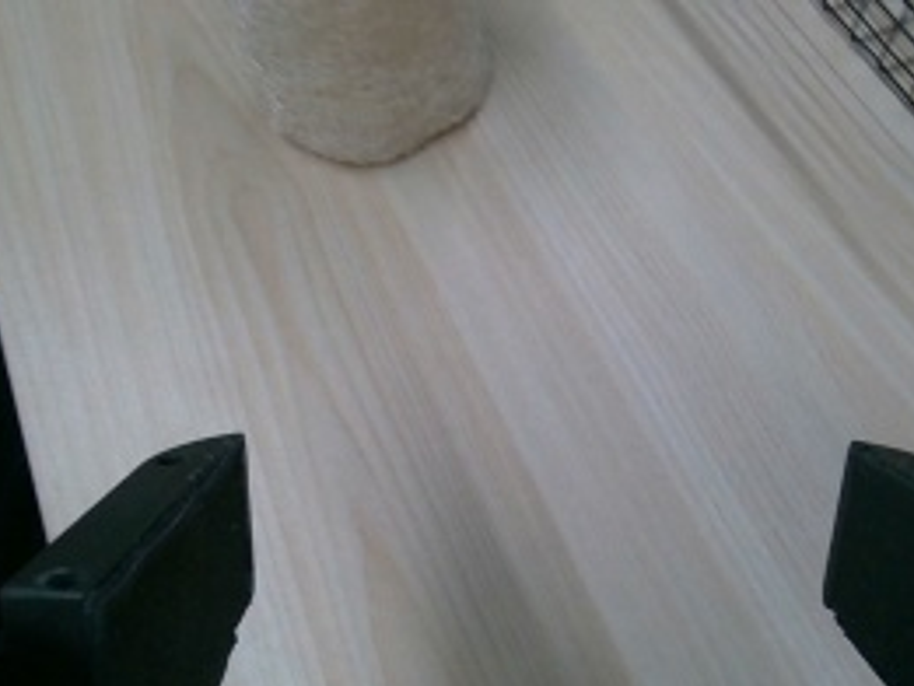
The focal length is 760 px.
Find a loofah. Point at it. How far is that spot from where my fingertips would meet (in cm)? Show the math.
Where the fingertips would meet: pixel (524, 464), depth ≈ 11.2 cm
Loofah: pixel (376, 64), depth ≈ 18.2 cm
Forward = object depth − fingertip depth = 18.2 − 11.2 = 7.0 cm
Right of the fingertips ≈ -3.0 cm
Down from the fingertips ≈ -9.2 cm
Distance = √(forward² + right² + down²) = √(7.0² + (-3.0)² + (-9.2)²) = 11.9 cm
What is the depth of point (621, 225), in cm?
19.6
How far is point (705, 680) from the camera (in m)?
0.157
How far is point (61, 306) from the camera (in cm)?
19.9
